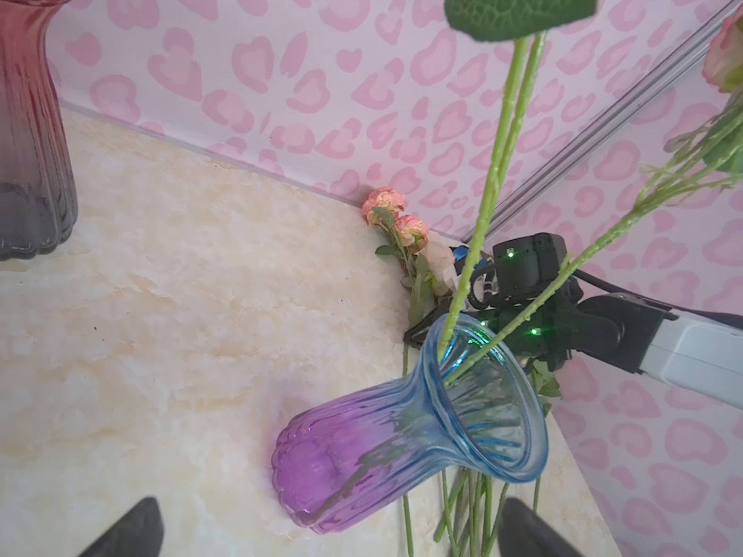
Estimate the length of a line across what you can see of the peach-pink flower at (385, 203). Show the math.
Real size: about 8.8 cm
Edges: (362, 211), (405, 197)
Size in pixels = sqrt((405 - 362)^2 + (211 - 197)^2) = 45 px
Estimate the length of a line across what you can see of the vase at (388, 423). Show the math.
Real size: about 22.9 cm
Edges: (272, 454), (532, 386)
Size in pixels = sqrt((532 - 272)^2 + (454 - 386)^2) = 269 px
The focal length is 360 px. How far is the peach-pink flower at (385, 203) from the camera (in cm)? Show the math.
Depth = focal length * real size / size in pixels = 360 * 8.8 / 45 = 70.4 cm
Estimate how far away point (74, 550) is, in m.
0.246
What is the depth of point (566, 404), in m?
0.735
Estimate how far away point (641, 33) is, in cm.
57.5
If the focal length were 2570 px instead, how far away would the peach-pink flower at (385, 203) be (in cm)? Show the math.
Depth = focal length * real size / size in pixels = 2570 * 8.8 / 45 = 502.6 cm
